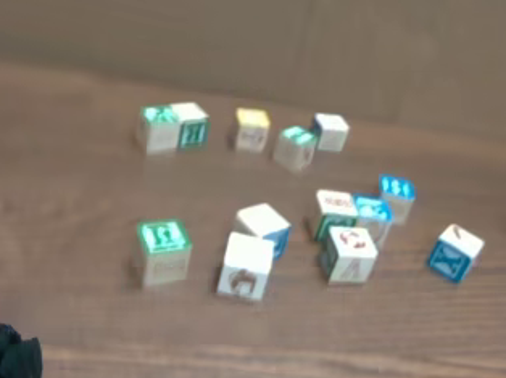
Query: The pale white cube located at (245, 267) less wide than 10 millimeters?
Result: no
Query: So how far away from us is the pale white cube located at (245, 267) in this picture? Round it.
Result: Close to 0.34 meters.
